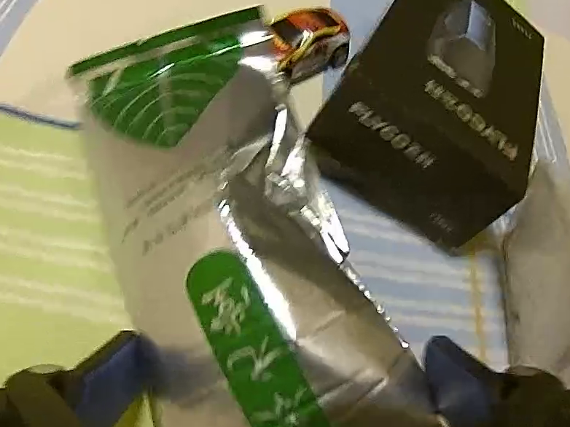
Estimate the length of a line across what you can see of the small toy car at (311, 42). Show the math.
Real span ≈ 3.2 cm
Opposite edges: (300, 8), (321, 73)
Span in the image = sqrt((321 - 300)^2 + (73 - 8)^2) = 68 px
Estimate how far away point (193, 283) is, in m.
0.13
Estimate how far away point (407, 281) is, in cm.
20.6
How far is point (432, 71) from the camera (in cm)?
19.3
